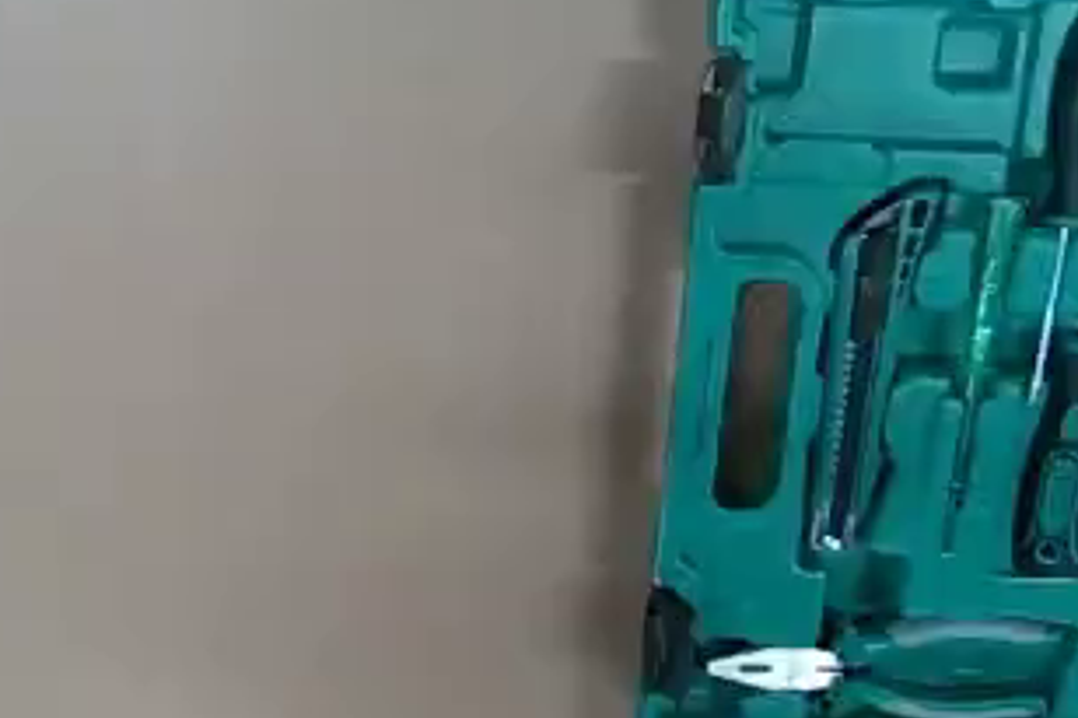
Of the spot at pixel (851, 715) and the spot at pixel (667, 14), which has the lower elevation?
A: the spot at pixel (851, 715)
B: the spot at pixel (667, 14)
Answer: B: the spot at pixel (667, 14)
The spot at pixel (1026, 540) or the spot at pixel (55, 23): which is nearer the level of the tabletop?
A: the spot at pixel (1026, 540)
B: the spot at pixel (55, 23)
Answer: B: the spot at pixel (55, 23)
